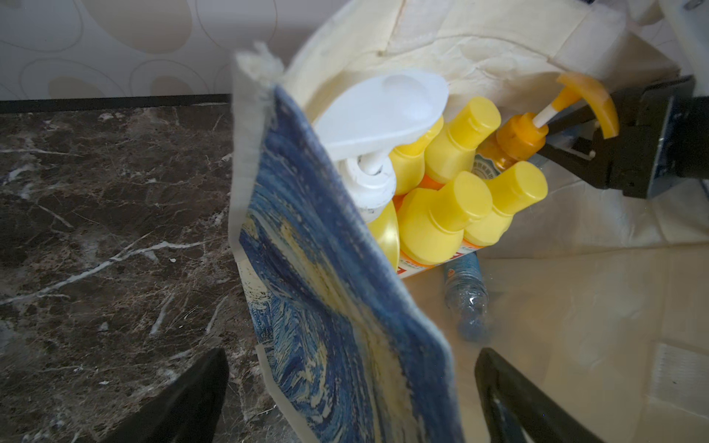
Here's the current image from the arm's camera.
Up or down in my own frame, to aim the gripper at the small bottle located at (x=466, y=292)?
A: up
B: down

B

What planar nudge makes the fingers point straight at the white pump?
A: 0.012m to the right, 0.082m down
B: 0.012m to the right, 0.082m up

B

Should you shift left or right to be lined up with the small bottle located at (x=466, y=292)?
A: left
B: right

B

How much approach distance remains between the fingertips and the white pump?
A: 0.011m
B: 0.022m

B

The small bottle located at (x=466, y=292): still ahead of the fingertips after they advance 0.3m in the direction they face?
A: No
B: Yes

A

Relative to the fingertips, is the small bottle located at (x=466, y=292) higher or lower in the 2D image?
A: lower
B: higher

B

